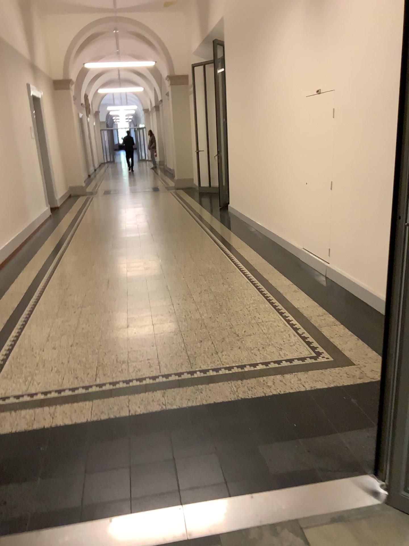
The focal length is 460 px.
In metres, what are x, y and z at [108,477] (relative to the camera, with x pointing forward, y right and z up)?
(1.99, -0.42, -0.90)

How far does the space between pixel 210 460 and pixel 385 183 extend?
98.6 inches

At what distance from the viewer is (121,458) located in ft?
6.92

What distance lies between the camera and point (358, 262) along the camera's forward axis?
13.0ft

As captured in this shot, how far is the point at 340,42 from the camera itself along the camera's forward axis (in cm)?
382

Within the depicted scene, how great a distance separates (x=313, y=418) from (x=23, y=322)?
2.58 meters

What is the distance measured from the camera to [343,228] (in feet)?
13.8

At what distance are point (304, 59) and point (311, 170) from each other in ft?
3.59

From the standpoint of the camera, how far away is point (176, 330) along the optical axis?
3.50m

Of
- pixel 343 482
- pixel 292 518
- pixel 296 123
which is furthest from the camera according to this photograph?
pixel 296 123

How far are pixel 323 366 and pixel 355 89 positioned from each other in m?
2.26

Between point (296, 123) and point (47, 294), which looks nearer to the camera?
point (47, 294)

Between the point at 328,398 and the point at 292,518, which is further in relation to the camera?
the point at 328,398

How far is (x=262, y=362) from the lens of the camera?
293 cm

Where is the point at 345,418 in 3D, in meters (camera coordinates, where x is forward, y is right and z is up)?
(2.31, 0.71, -0.74)

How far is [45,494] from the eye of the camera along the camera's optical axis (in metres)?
1.92

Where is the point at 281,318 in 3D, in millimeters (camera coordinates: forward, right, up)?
(3631, 605, -369)

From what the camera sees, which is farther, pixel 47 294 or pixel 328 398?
pixel 47 294

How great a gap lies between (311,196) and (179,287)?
1.68 m

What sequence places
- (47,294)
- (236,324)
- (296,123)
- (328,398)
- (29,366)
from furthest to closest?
(296,123)
(47,294)
(236,324)
(29,366)
(328,398)

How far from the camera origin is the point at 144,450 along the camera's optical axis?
2.16 metres

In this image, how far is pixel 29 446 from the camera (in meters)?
2.24

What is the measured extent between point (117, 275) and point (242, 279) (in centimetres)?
139
